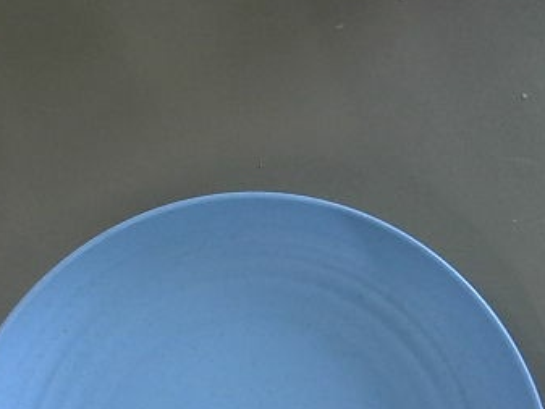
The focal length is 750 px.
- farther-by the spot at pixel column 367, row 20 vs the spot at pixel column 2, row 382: 6.0 centimetres.
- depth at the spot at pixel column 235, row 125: 33.1 centimetres.
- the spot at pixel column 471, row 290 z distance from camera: 29.6 centimetres.
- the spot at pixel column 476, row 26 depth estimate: 34.4 centimetres.
